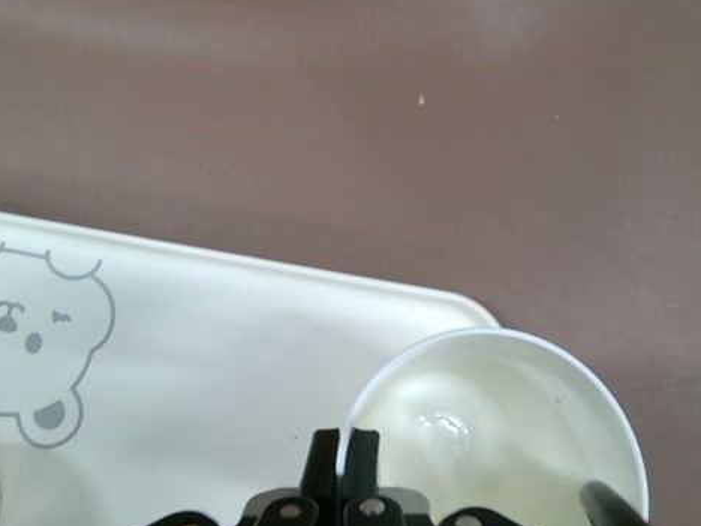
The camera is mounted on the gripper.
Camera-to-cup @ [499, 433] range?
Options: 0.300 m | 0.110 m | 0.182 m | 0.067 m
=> 0.182 m
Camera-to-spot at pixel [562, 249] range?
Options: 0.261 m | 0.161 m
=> 0.261 m
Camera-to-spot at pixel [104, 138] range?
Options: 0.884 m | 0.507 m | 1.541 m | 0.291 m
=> 0.291 m
